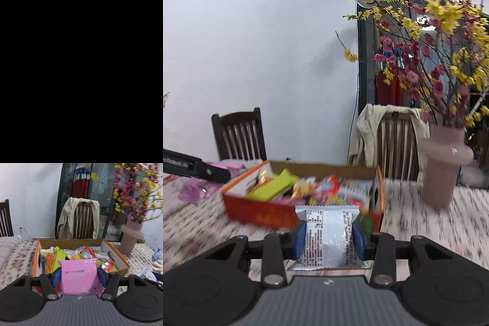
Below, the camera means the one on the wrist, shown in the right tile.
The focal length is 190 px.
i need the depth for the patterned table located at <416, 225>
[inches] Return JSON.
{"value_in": 12.9}

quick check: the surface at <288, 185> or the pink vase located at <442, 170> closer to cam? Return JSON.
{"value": "pink vase located at <442, 170>"}

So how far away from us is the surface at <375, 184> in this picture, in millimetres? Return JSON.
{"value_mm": 424}

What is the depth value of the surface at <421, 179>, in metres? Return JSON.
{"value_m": 1.137}

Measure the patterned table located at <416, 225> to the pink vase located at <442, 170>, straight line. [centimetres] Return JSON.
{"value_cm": 14.0}

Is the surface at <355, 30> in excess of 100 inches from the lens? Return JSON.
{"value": false}

